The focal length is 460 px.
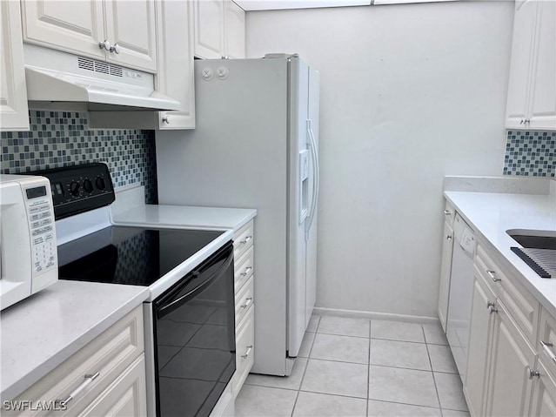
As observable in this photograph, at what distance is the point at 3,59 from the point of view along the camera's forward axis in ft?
3.72

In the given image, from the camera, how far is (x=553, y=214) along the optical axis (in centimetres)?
237

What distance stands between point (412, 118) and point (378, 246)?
896 millimetres

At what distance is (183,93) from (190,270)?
100 cm

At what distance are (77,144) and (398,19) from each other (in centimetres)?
212

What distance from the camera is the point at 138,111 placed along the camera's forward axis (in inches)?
80.0

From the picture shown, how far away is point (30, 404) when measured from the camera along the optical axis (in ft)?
2.85

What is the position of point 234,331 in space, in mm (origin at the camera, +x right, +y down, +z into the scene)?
(-195, 551, 2076)

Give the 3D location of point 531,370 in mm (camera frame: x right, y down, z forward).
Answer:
(741, 474, 1354)

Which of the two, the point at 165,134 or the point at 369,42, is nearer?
the point at 165,134

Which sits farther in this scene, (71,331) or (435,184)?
(435,184)

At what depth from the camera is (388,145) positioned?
122 inches

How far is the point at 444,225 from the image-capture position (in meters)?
3.09

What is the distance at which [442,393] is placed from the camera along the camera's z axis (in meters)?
2.42

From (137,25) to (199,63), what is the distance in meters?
0.59

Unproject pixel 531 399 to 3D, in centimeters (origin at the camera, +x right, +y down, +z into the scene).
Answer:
(74, 55, 134)

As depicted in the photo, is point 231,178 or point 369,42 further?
point 369,42

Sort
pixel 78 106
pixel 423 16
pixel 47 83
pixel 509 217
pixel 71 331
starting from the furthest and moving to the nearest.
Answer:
pixel 423 16 → pixel 509 217 → pixel 78 106 → pixel 47 83 → pixel 71 331

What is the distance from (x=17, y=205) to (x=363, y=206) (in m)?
2.44

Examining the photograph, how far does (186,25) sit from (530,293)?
5.93 ft

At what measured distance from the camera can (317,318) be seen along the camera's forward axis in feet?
10.9

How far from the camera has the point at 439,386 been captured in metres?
2.48

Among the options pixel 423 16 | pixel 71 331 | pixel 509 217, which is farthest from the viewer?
pixel 423 16
